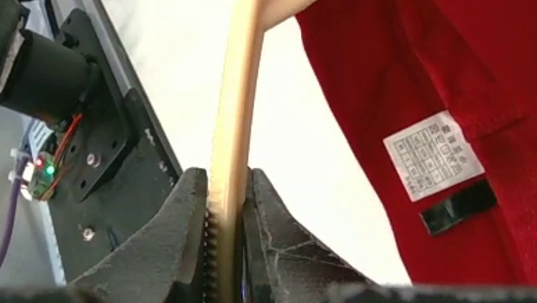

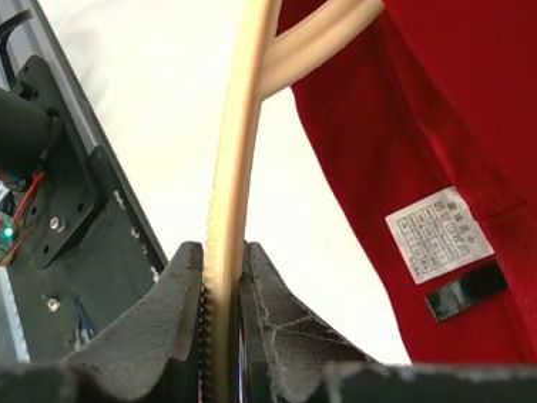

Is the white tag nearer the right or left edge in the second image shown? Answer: right
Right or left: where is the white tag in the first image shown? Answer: right
